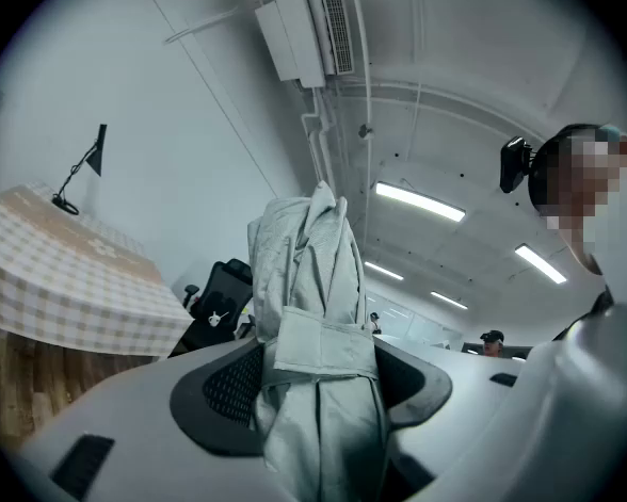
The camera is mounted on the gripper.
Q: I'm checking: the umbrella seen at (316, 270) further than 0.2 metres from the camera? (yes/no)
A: No
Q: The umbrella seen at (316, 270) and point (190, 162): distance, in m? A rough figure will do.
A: Around 1.5 metres, point to point.
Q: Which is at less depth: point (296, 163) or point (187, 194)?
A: Point (187, 194) is the nearer one.
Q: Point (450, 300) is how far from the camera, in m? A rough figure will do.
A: 4.4 metres.
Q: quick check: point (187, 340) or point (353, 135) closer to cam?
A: Looks like point (187, 340).
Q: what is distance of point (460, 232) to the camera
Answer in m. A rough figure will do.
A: Around 2.4 metres.
